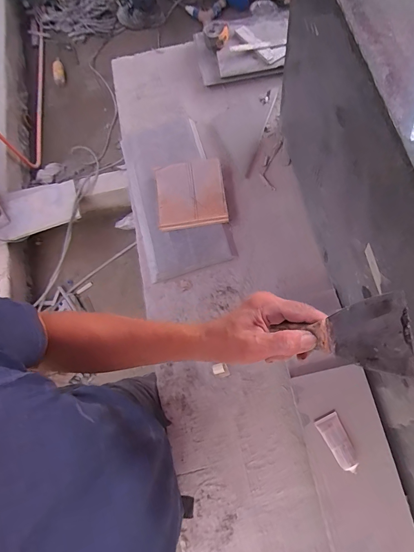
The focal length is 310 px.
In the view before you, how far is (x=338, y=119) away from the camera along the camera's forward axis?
1.658 feet

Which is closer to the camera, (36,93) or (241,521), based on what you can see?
(241,521)

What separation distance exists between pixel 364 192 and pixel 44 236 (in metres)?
1.648

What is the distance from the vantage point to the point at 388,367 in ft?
0.827

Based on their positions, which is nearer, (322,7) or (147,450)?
(147,450)

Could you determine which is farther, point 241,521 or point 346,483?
point 241,521

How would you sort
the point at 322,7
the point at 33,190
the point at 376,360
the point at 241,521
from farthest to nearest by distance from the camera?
the point at 33,190 > the point at 241,521 > the point at 322,7 > the point at 376,360

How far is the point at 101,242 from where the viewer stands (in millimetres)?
1810

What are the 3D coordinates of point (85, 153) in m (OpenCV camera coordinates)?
(-0.678, -0.694, 1.949)

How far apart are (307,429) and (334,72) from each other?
0.611m

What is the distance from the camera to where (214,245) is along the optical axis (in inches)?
30.86

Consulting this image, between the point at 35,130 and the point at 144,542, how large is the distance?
7.912ft

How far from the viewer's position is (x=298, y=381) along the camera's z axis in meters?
0.591

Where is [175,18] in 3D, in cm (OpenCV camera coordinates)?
(-19.6, -177.7, 233.0)

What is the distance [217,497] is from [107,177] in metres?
1.516

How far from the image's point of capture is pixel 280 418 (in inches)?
25.45

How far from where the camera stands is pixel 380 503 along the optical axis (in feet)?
1.615

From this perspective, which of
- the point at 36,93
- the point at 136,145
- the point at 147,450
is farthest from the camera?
the point at 36,93

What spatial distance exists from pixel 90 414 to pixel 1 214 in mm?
1590

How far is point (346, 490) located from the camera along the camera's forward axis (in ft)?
1.704

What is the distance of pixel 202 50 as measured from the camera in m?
1.027

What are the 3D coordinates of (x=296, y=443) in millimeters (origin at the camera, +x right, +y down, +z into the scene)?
(191, 356, 625)

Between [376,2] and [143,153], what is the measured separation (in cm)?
64.5
